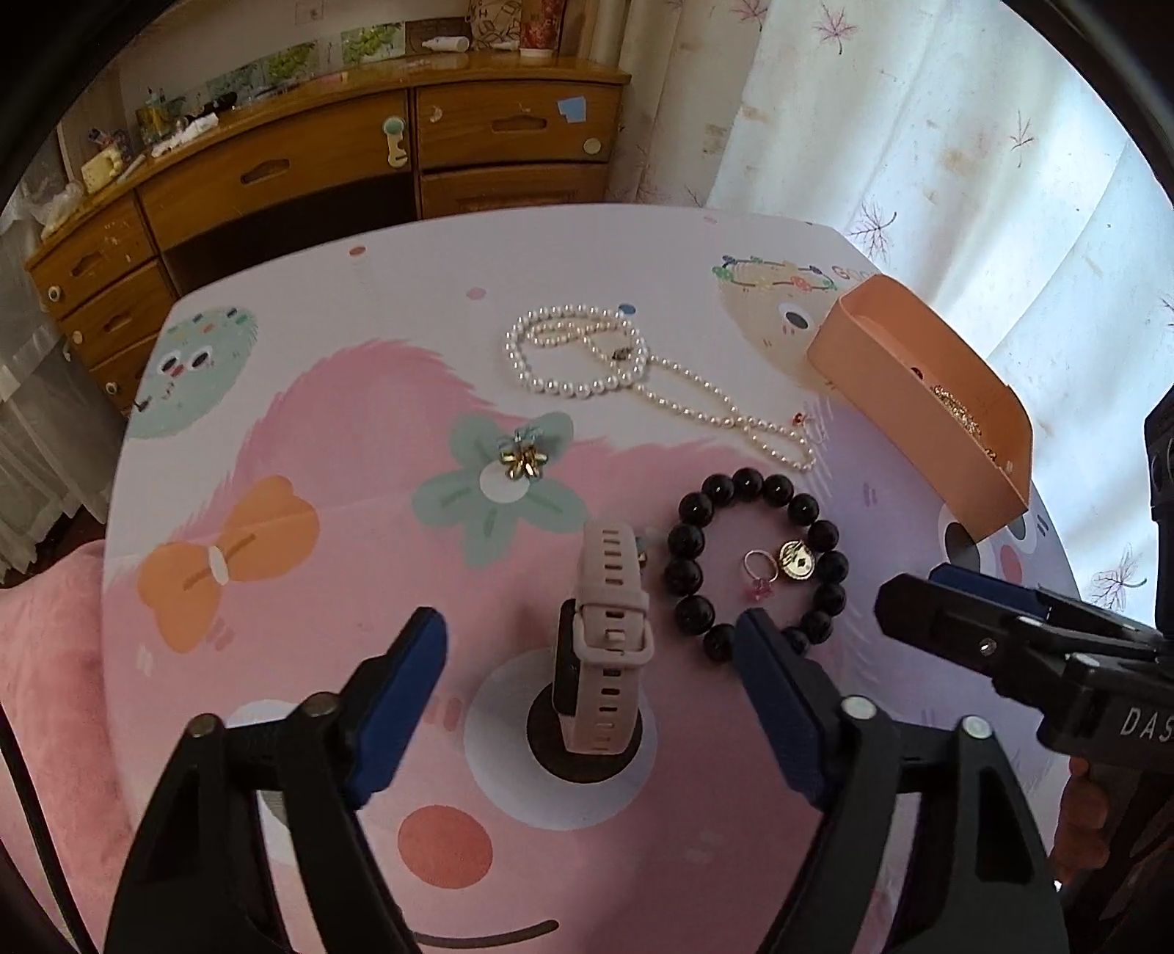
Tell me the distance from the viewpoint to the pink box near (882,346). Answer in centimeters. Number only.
20.7

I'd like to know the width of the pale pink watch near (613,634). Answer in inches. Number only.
0.8

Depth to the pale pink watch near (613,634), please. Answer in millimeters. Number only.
109

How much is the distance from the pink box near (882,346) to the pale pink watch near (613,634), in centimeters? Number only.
22.5

